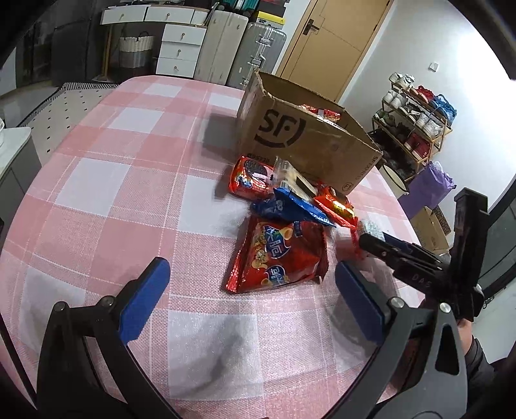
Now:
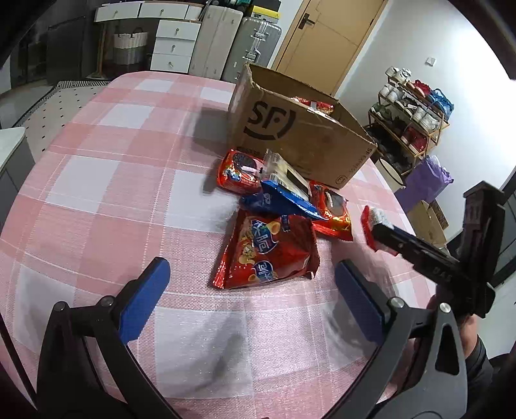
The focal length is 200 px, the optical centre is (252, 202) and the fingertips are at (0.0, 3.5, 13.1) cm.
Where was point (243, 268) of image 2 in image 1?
[255, 272]
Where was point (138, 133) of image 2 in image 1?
[148, 138]
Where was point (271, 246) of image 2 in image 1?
[283, 251]
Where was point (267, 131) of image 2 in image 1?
[277, 139]
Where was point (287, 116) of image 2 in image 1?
[297, 125]
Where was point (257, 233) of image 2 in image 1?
[270, 238]
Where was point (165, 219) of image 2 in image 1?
[177, 224]
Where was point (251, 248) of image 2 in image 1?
[264, 253]
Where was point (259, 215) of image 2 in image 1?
[271, 221]
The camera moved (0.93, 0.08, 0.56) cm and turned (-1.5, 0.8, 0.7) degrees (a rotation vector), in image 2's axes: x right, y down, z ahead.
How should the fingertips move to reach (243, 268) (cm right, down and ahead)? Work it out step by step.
Same point in image 1: (255, 272)
Lens distortion: too large to triangulate
Depth by eye: about 16.5 cm
Right of the camera: about -0.8 cm
Down from the camera: about 5.7 cm
From the fingertips = (right, down, depth) - fingertips = (-0.8, 5.7, 16.5) - (0.0, 3.5, 13.1) = (-0.8, 2.2, 3.4) cm
Between the fingers? no
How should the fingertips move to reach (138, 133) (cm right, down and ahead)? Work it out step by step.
Same point in image 1: (148, 138)
Lens distortion: too large to triangulate
Depth by eye: about 26.0 cm
Right of the camera: about -17.6 cm
Down from the camera: about -10.6 cm
From the fingertips = (right, down, depth) - fingertips = (-17.6, -10.6, 26.0) - (0.0, 3.5, 13.1) = (-17.6, -14.1, 12.9) cm
Between the fingers? no
